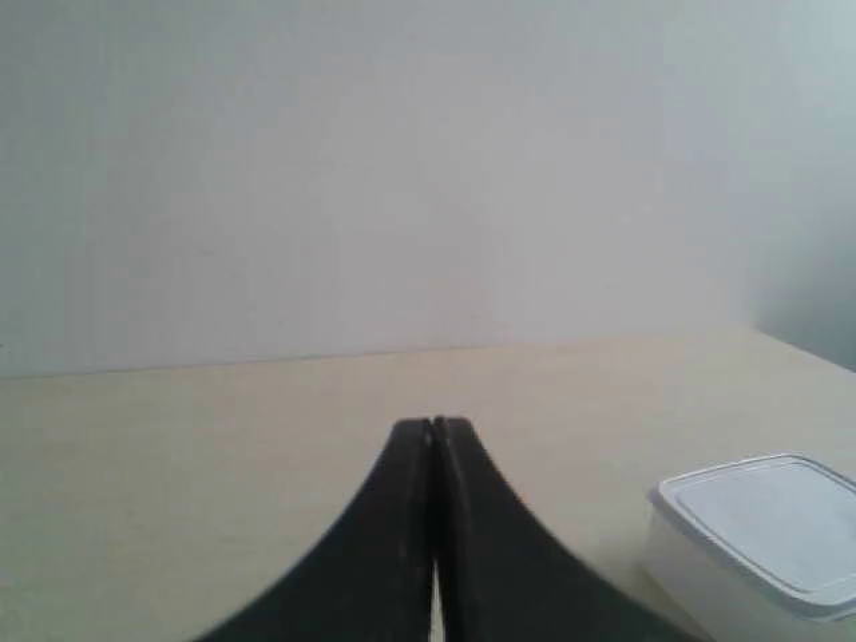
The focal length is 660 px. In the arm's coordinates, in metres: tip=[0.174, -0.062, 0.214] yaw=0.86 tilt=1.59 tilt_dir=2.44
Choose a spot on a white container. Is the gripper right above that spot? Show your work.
White container: at (763, 528)
Going straight down, the gripper lands: below the picture
Offset right in the picture: about 0.251 m
Offset up in the picture: about 0.257 m
Picture right, in the arm's axes = (cos(yaw), sin(yaw)) = (cos(0.86), sin(0.86)) = (0.652, 0.758)
Picture up, in the arm's axes = (-sin(yaw), cos(yaw)) = (-0.758, 0.652)
Move = offset right * picture right + offset up * picture up = 0.251 * (0.652, 0.758) + 0.257 * (-0.758, 0.652) = (-0.031, 0.358) m
New position = tip + move = (0.174, -0.062) + (-0.031, 0.358) = (0.143, 0.296) m
Length of the move = sqrt((-0.031)^2 + 0.358^2) = 0.359 m
Lined up (within 0.02 m)? 0.359 >= 0.02, so no
